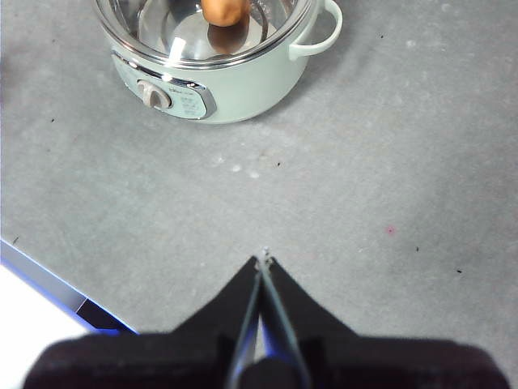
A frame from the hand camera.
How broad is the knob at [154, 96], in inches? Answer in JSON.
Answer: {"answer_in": 1.5}
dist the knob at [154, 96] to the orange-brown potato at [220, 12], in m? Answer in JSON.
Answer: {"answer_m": 0.126}
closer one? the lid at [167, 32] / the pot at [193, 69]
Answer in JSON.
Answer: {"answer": "pot"}
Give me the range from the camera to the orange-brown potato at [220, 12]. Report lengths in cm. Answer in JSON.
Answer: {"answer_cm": 41.7}
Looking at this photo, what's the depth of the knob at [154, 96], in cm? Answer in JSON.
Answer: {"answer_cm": 39.2}
